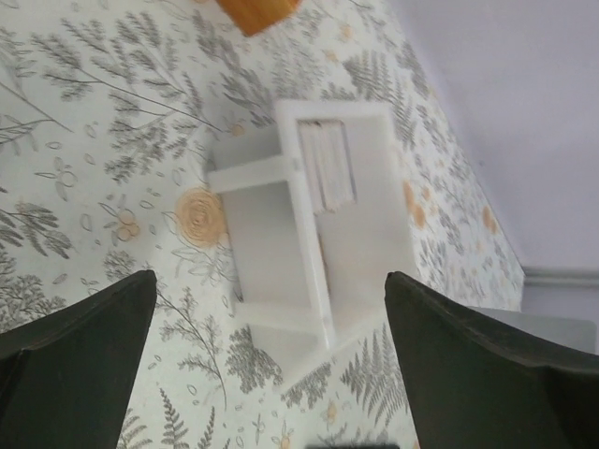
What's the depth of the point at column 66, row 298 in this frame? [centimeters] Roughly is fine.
~20 cm.
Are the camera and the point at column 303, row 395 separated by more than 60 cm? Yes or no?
No.
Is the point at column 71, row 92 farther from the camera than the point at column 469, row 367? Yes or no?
Yes.
